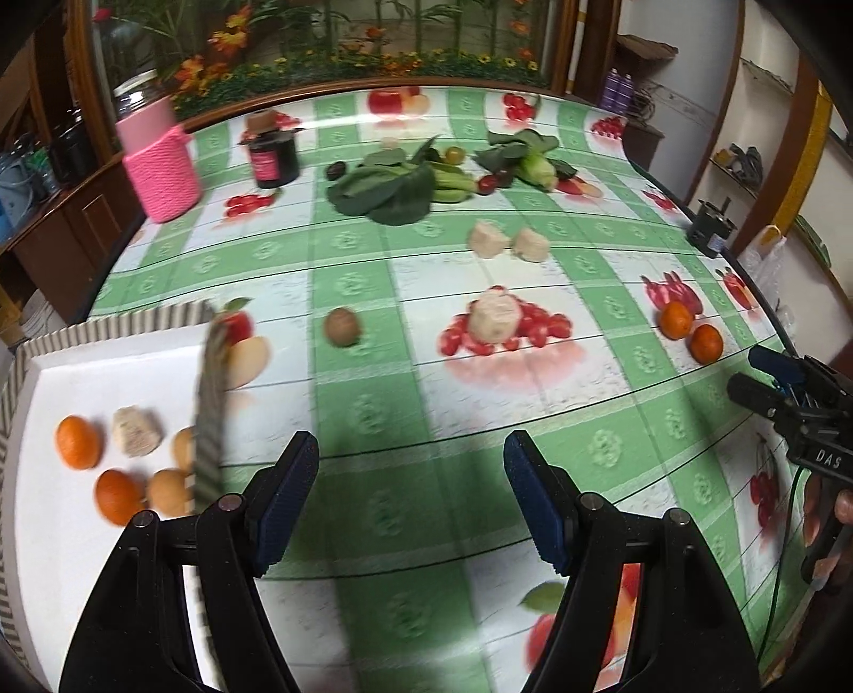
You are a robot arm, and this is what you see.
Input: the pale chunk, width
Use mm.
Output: 32 millimeters.
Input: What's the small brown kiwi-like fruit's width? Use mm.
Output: 22 millimeters.
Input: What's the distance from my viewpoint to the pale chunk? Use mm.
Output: 182 millimeters.
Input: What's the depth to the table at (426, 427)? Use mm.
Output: 166 millimeters.
